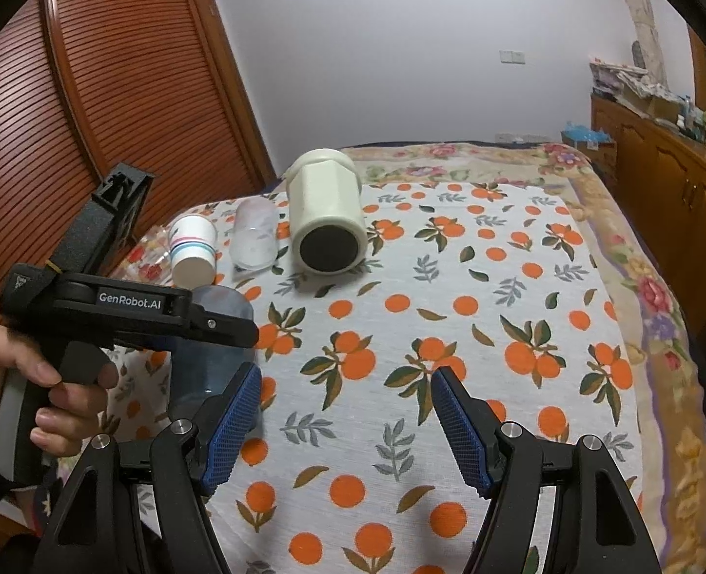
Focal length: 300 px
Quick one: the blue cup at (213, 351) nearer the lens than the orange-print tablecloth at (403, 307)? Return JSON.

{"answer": true}

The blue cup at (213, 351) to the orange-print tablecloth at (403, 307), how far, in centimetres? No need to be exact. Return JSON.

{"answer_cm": 15}

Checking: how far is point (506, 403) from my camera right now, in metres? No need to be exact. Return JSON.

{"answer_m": 0.16}

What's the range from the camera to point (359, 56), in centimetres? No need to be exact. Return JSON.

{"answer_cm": 161}

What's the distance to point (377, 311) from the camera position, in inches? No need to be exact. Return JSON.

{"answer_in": 10}

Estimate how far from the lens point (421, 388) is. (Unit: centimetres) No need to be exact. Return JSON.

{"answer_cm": 19}

